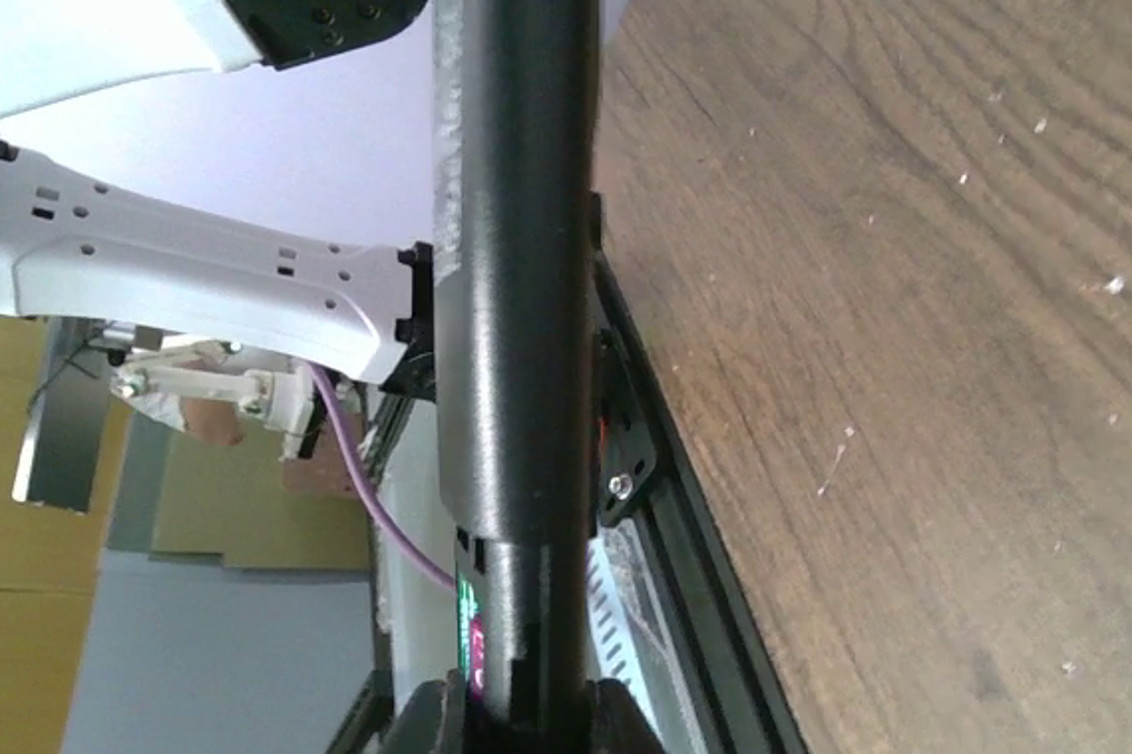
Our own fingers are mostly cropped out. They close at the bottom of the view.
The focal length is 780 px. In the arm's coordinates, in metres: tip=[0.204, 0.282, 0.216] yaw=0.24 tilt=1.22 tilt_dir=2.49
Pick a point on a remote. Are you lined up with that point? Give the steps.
Remote: at (516, 267)
Spot straight below the gripper: right of the picture
Gap right in the picture: about 0.033 m (measured in the arm's xy plane; from this camera angle, the point appears left of the landing spot)
Gap up in the picture: about 0.038 m
Picture right, in the arm's axes = (cos(yaw), sin(yaw)) = (cos(0.24), sin(0.24)) = (0.971, 0.238)
Picture up, in the arm's axes = (-sin(yaw), cos(yaw)) = (-0.238, 0.971)
Move = gap right * picture right + gap up * picture up = 0.033 * (0.971, 0.238) + 0.038 * (-0.238, 0.971) = (0.023, 0.045) m
New position = tip + move = (0.204, 0.282) + (0.023, 0.045) = (0.227, 0.327) m
Distance to move = sqrt(0.023^2 + 0.045^2) = 0.051 m
Lined up (within 0.02 m)? 0.051 >= 0.02, so no
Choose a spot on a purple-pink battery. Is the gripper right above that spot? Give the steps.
Purple-pink battery: at (476, 635)
Spot straight below the gripper: right of the picture
Gap right in the picture: about 0.013 m (measured in the arm's xy plane; from this camera angle, the point appears left of the landing spot)
Gap up in the picture: about 0.007 m
Picture right, in the arm's axes = (cos(yaw), sin(yaw)) = (cos(0.24), sin(0.24)) = (0.971, 0.238)
Picture up, in the arm's axes = (-sin(yaw), cos(yaw)) = (-0.238, 0.971)
Move = gap right * picture right + gap up * picture up = 0.013 * (0.971, 0.238) + 0.007 * (-0.238, 0.971) = (0.011, 0.010) m
New position = tip + move = (0.204, 0.282) + (0.011, 0.010) = (0.215, 0.292) m
Distance to move = sqrt(0.011^2 + 0.010^2) = 0.015 m
Lined up (within 0.02 m)? 0.015 < 0.02, so yes
